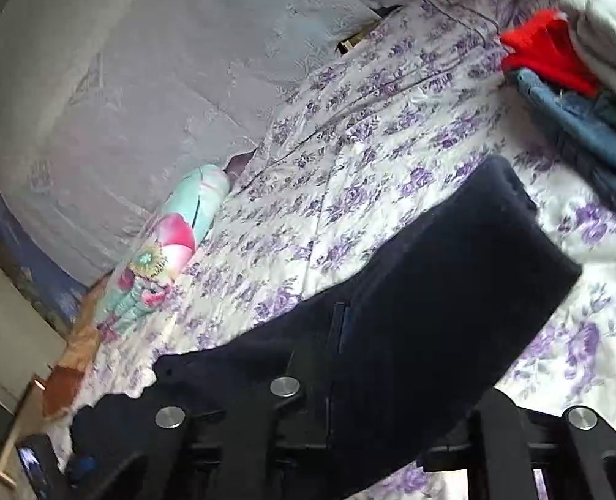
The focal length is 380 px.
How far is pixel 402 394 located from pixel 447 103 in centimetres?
49.9

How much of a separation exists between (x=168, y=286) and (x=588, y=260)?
772 mm

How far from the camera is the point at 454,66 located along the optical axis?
524mm

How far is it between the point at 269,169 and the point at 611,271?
788mm

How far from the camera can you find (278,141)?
86.9cm

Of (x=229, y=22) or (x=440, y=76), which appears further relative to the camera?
(x=229, y=22)

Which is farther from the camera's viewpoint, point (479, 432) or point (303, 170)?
point (303, 170)

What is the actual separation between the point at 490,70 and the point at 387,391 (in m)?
0.534

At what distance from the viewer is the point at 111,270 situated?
128.9cm

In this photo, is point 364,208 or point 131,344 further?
point 131,344

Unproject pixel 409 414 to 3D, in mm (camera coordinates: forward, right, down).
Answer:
(68, 19, 33)

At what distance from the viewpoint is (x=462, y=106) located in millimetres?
429

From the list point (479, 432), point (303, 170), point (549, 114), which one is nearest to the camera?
point (479, 432)

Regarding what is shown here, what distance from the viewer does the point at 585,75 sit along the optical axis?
0.694 ft

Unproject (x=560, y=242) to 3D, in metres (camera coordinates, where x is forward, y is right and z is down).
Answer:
(0.188, 0.149, -0.002)

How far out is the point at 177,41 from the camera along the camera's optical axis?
0.848 m

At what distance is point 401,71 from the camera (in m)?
0.613

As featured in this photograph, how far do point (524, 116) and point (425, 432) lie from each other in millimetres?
349

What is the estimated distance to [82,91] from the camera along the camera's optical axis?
37.83 inches

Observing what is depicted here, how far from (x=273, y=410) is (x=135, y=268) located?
31.00 inches

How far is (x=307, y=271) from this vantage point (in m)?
0.423

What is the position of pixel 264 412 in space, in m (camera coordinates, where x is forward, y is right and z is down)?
(0.079, -0.011, 0.036)

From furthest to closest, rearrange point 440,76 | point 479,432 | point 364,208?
point 440,76
point 364,208
point 479,432
